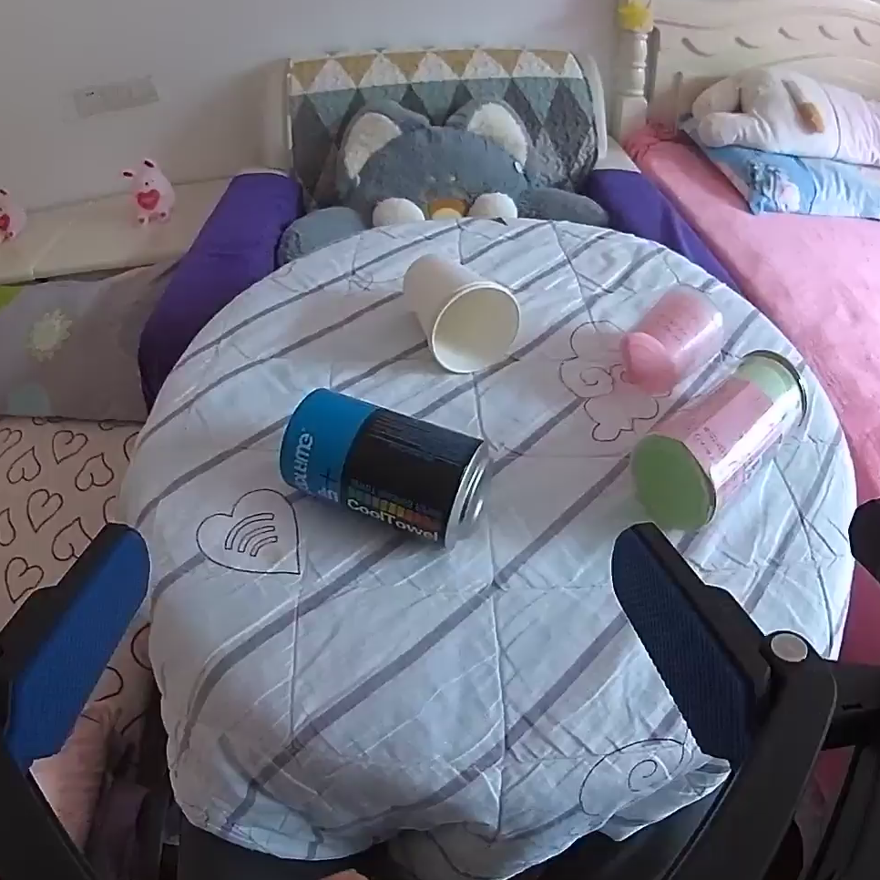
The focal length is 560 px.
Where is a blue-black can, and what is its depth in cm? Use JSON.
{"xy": [416, 475], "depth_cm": 29.5}
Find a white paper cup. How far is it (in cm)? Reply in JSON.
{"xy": [467, 315], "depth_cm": 41.9}
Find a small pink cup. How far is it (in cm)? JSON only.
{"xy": [680, 332], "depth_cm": 37.0}
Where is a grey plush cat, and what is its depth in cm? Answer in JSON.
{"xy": [401, 168], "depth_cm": 104.3}
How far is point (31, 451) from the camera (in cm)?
99.1
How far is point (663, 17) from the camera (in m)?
1.03
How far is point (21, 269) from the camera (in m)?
1.23
